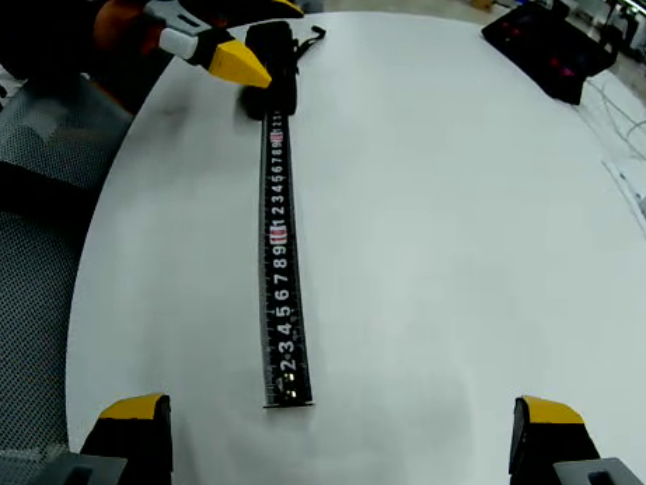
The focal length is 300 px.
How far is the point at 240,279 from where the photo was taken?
18.3 centimetres

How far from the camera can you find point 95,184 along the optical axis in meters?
0.248

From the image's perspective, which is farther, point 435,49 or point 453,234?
point 435,49

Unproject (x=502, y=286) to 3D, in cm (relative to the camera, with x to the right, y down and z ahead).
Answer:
(11.9, 2.9, 17.0)

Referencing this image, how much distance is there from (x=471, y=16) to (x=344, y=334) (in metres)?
3.523

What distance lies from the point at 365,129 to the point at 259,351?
19.7cm

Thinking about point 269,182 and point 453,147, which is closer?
point 269,182

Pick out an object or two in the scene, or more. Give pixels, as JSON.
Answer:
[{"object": "grey mesh chair", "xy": [4, 276]}]

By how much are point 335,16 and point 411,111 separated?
33.1 cm

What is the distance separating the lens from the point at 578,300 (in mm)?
159

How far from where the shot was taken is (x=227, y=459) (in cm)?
12.8

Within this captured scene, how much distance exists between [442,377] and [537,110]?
34.2 centimetres

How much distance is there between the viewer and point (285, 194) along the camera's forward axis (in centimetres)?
20.1

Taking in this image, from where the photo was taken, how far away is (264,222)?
0.628 feet

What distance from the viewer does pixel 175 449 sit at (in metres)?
0.130

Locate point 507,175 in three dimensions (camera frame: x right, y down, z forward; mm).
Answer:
(159, -60, 217)

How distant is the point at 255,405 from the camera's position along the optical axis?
14.4 cm
